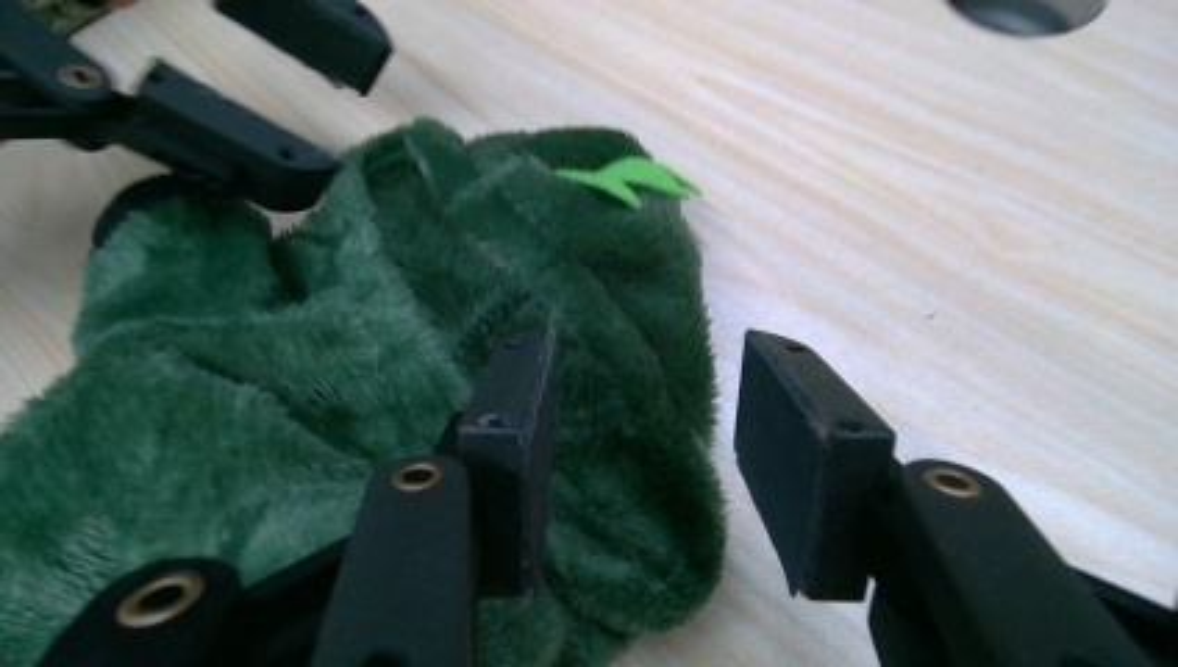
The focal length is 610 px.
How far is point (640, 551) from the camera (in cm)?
12.0
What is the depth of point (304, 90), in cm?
22.0
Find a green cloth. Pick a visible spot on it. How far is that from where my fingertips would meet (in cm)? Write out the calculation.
Where the fingertips would meet: pixel (635, 368), depth: about 11.2 cm
Green cloth: pixel (284, 354), depth: about 12.6 cm
Ahead = object depth - fingertip depth = 12.6 - 11.2 = 1.4 cm
Right of the fingertips: about -7.2 cm
Down from the fingertips: about -0.2 cm
Total distance = sqrt(ahead^2 + right^2 + down^2) = sqrt(1.4^2 + (-7.2)^2 + (-0.2)^2) = 7.3 cm
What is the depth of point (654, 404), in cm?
12.0
